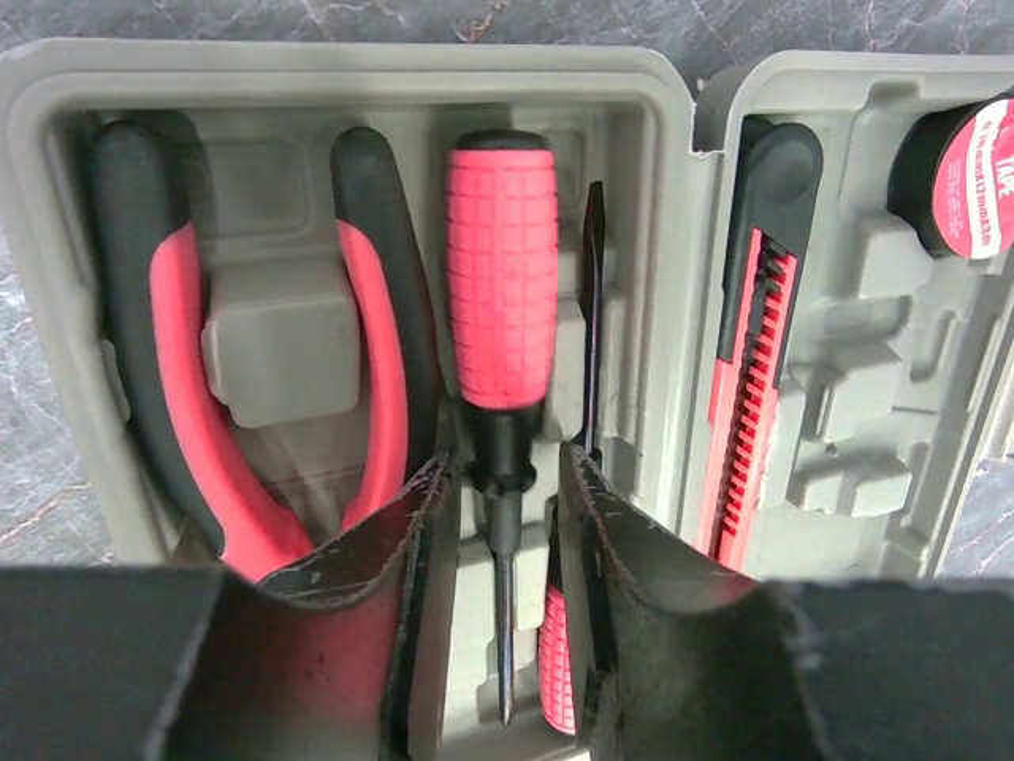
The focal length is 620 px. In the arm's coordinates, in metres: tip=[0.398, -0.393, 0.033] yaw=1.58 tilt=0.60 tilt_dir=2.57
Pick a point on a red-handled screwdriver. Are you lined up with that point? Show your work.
Red-handled screwdriver: pixel (499, 303)
Spot straight below the gripper: (508, 464)
Gap right in the picture ≈ -0.005 m
Gap up in the picture ≈ 0.042 m
Picture right, in the arm's axes = (cos(yaw), sin(yaw)) = (cos(1.58), sin(1.58)) = (-0.009, 1.000)
Picture up, in the arm's axes = (-sin(yaw), cos(yaw)) = (-1.000, -0.009)
Move = gap right · picture right + gap up · picture up = -0.005 · (-0.009, 1.000) + 0.042 · (-1.000, -0.009) = (-0.042, -0.005) m
New position = tip + move = (0.398, -0.393) + (-0.042, -0.005) = (0.356, -0.398) m
Distance to move = √((-0.042)² + (-0.005)²) = 0.042 m
Lined up (within 0.02 m)? 0.042 ≥ 0.02, so no
